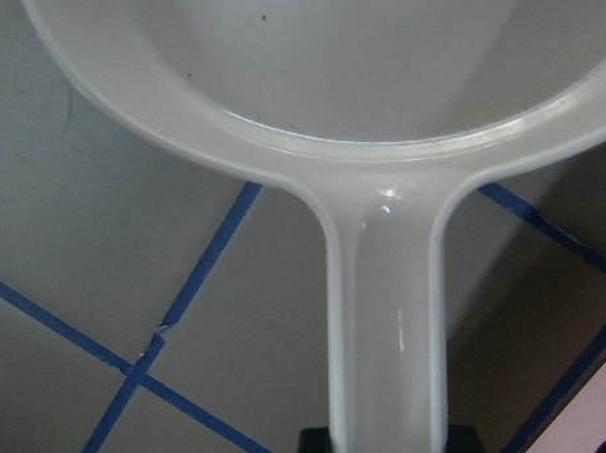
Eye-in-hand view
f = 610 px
What's the range from the camera to the point at (587,30)? Answer in a sentence.
Answer:
The z-distance from the camera to the point at (587,30) is 18.9 cm.
What's the camera's distance to the point at (219,95)? Answer in a sentence.
Answer:
The estimated depth of the point at (219,95) from the camera is 20.5 cm.
depth from camera for the point at (467,30)
Answer in a sentence.
Answer:
The camera sees the point at (467,30) at a depth of 20.3 cm.
The point at (468,65): less than 30 cm from camera? (Y/N)
Answer:
Y
From the point at (587,30), how far is the point at (355,60)? Answer in a sentence.
Answer:
distance from the point at (587,30) to the point at (355,60) is roughly 7.5 cm
Looking at this photo, what's the depth of the point at (445,41)? Answer in a sentence.
Answer:
The camera sees the point at (445,41) at a depth of 20.5 cm.
